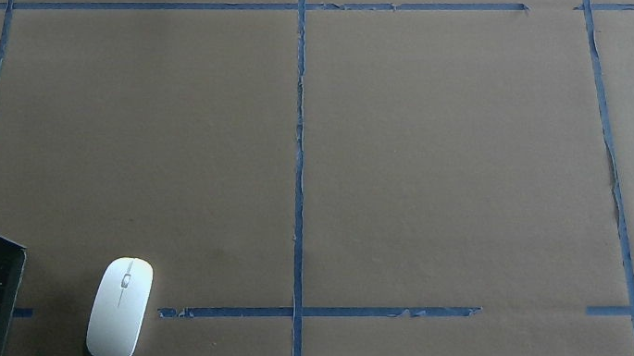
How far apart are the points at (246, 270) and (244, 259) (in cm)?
1.5
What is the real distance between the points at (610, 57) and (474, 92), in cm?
19.4
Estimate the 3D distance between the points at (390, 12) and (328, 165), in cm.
23.2
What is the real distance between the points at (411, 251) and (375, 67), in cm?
24.3
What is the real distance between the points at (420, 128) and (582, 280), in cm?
26.3
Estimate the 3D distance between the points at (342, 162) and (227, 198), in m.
0.152
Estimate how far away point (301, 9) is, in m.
0.897
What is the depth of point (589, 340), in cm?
74.9
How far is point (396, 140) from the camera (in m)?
0.829
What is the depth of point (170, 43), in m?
0.881
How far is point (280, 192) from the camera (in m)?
0.807
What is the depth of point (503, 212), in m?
0.798
